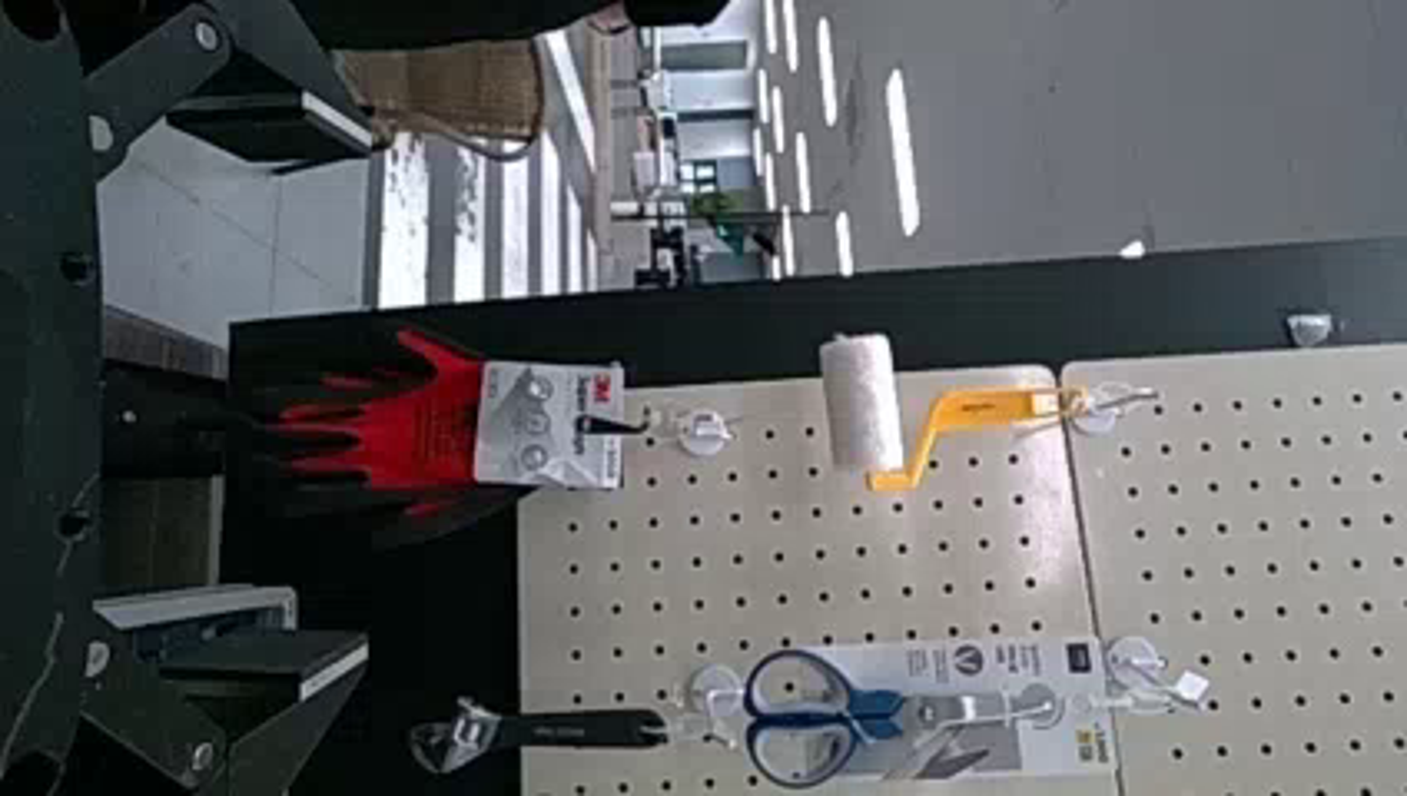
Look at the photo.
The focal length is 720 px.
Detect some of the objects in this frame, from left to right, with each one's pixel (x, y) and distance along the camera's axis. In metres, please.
1. red and black glove: [399, 436]; 0.450 m
2. black-handled tool: [476, 731]; 0.415 m
3. wicker chair: [489, 101]; 1.959 m
4. clear plastic hook: [705, 432]; 0.522 m
5. clear plastic hook: [708, 701]; 0.474 m
6. beige pegboard: [748, 552]; 0.508 m
7. blue-handled scissors: [804, 744]; 0.410 m
8. paint roller: [861, 386]; 0.419 m
9. clear plastic hook: [1100, 409]; 0.519 m
10. clear plastic hook: [1136, 668]; 0.482 m
11. beige pegboard: [1249, 522]; 0.504 m

